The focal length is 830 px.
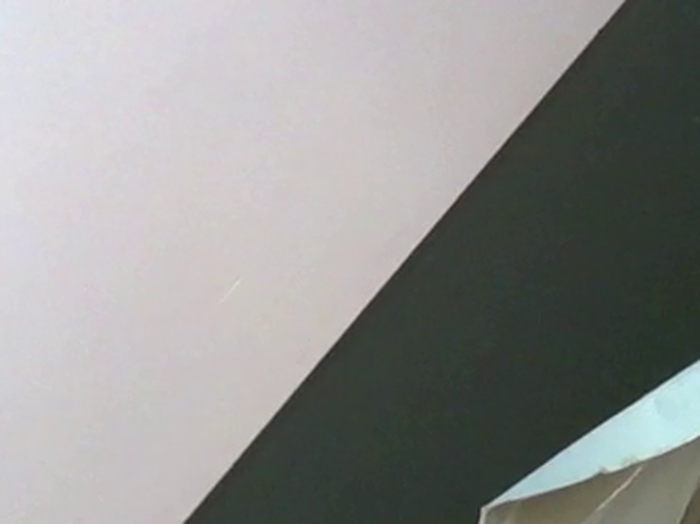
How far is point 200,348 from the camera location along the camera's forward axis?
0.609m

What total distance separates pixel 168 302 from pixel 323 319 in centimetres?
12.1

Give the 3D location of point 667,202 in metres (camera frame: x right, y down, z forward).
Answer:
(0.203, -0.039, 0.509)

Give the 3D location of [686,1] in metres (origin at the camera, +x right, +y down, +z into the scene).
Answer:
(0.260, -0.203, 0.622)

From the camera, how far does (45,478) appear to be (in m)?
0.583

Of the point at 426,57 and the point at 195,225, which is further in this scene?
the point at 426,57

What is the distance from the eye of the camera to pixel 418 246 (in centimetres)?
65.2

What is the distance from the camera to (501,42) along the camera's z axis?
648 millimetres

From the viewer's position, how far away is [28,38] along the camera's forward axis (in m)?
0.502

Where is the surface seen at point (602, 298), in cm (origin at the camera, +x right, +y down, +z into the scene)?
(15.6, 2.2, 49.5)

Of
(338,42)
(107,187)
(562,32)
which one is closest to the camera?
(107,187)

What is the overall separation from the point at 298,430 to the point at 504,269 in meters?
0.190

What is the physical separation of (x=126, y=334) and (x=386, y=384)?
0.178 m

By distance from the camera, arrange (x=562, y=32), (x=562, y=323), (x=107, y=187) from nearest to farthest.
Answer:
(x=562, y=323), (x=107, y=187), (x=562, y=32)

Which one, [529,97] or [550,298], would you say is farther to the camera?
[529,97]

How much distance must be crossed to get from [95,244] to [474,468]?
278mm

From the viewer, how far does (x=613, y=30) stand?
2.159 feet

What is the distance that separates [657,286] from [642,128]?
5.66 inches

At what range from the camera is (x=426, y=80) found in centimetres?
62.8

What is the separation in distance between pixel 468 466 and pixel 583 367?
91mm

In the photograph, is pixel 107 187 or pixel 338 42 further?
pixel 338 42

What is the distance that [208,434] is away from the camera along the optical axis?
632 millimetres

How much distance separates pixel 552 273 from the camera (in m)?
0.535
